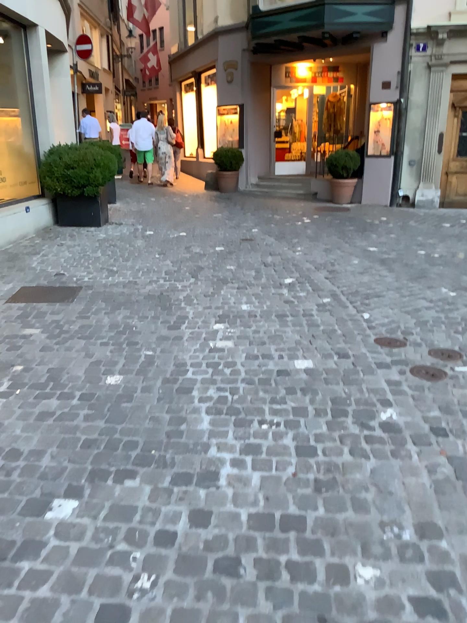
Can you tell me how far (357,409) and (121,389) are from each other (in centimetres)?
121

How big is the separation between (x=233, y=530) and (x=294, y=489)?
32cm

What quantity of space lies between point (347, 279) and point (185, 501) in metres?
3.34

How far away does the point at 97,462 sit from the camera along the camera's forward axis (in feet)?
6.87

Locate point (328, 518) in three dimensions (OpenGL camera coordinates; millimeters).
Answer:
(333, -742, -1793)

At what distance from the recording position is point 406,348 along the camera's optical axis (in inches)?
129

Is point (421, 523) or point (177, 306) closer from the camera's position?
point (421, 523)

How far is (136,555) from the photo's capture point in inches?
64.0

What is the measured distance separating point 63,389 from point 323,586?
170 centimetres

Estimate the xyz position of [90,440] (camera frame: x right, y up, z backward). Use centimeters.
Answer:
(-62, -59, -225)

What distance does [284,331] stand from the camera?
3.55m

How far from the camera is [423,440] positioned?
2.26m

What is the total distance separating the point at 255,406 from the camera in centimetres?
256

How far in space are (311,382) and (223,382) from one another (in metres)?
0.48

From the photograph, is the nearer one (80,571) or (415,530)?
(80,571)

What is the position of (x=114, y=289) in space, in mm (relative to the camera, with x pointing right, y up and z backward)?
(-1023, 130, -4465)

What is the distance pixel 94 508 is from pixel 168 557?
359mm

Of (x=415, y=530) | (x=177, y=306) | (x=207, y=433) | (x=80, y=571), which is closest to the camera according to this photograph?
(x=80, y=571)

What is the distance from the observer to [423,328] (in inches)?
142

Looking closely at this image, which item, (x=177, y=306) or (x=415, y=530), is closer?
(x=415, y=530)

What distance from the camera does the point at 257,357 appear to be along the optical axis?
3.13 metres

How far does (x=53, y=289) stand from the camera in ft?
14.5

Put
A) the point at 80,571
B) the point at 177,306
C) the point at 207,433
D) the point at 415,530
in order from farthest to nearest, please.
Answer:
the point at 177,306 > the point at 207,433 > the point at 415,530 > the point at 80,571
